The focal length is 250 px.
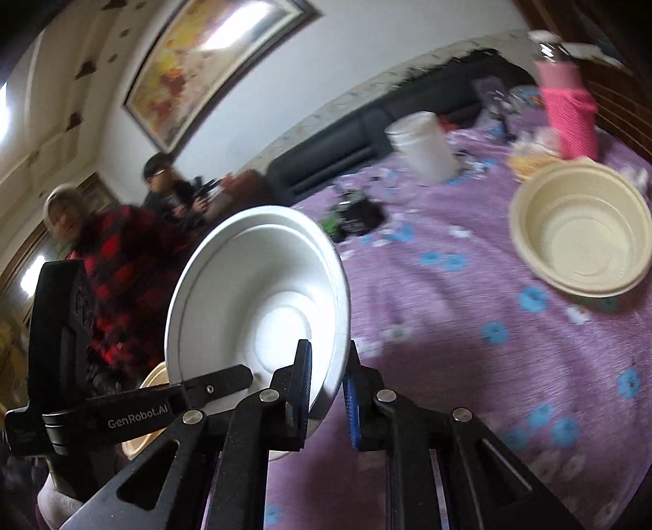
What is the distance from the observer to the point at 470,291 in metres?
0.203

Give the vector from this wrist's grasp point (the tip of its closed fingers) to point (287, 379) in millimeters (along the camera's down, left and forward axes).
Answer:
(2, 15, -37)

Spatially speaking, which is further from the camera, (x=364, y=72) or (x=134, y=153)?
(x=134, y=153)

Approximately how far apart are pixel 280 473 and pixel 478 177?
452 mm

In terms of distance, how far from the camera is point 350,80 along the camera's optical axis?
117.6cm

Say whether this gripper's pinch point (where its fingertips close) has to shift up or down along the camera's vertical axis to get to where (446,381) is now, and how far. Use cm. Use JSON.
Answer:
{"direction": "down", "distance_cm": 4.0}

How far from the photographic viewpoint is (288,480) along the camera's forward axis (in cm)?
17.6

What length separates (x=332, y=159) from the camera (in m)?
1.374

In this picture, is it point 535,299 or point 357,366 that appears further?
point 535,299

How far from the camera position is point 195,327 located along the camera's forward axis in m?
0.178

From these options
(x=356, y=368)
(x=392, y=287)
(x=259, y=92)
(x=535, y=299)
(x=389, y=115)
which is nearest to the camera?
(x=356, y=368)

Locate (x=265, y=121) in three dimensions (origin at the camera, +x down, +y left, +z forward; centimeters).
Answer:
(-117.5, 40.8, 153.5)

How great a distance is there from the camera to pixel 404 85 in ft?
3.411

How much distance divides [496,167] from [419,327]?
0.290 m

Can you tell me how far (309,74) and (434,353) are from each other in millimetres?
1736

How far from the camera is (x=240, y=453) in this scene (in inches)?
2.05

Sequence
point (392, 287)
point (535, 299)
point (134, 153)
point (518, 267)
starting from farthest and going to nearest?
point (134, 153) → point (392, 287) → point (518, 267) → point (535, 299)

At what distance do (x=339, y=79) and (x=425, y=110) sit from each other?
0.602m

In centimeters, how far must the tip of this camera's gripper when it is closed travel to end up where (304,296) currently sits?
5.1

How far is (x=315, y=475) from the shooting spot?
0.553ft

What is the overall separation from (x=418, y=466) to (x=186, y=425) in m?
0.068

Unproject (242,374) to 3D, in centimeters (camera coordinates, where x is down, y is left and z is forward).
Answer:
(6.7, 5.7, 16.6)

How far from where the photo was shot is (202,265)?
0.176 m

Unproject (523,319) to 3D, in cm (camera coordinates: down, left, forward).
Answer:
(3.0, -16.1, 15.0)

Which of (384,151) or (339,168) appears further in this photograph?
(339,168)

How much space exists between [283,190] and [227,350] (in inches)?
63.25

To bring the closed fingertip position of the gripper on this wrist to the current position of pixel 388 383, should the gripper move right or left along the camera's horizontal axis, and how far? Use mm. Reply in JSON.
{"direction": "right", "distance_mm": 56}
